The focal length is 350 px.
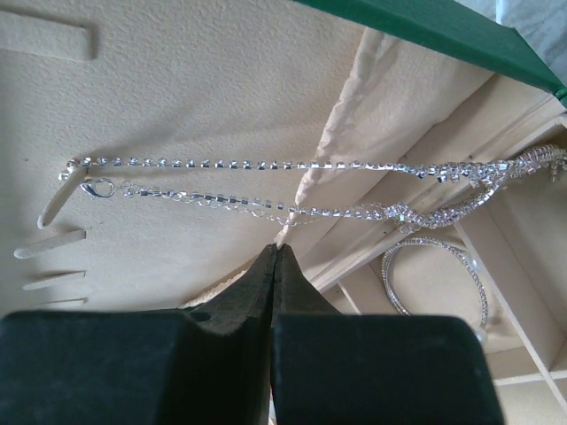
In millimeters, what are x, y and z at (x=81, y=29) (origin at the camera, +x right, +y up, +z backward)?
(-42, 36, -69)

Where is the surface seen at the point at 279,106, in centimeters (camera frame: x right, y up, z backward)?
(-0.3, 3.1, -10.3)

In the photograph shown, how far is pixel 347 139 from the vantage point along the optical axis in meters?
0.123

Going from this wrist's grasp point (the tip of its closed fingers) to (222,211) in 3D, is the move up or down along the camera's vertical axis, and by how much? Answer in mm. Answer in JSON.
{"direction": "up", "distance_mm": 18}

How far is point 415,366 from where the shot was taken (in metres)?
0.031

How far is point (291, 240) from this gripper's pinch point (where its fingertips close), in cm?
2.8

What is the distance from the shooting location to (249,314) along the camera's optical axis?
0.077 m

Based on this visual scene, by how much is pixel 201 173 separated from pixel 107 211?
0.121 ft

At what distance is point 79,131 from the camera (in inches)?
3.52

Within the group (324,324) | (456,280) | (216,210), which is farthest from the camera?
(456,280)

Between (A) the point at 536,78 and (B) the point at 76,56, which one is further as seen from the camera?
(A) the point at 536,78

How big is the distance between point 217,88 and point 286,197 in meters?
0.067

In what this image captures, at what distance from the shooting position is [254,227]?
0.550 feet

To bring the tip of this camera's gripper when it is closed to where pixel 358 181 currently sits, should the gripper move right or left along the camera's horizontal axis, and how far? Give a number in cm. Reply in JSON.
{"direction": "right", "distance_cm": 3.4}

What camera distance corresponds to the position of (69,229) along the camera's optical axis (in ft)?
0.412

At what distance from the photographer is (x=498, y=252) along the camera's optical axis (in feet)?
0.557

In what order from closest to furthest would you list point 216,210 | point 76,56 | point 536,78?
1. point 76,56
2. point 536,78
3. point 216,210

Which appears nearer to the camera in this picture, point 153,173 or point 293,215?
point 153,173

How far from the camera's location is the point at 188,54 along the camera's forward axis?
81mm

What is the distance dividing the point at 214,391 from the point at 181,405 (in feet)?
0.045

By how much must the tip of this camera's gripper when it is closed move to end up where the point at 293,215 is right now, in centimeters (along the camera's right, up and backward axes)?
(0.7, 1.6, -0.5)

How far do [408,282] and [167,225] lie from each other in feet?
0.519

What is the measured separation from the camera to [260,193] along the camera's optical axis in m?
0.141

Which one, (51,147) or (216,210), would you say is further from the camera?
(216,210)

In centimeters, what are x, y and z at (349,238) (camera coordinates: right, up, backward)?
(3.1, -1.4, -18.0)

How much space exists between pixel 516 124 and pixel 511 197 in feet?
0.236

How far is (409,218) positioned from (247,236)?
7.9 cm
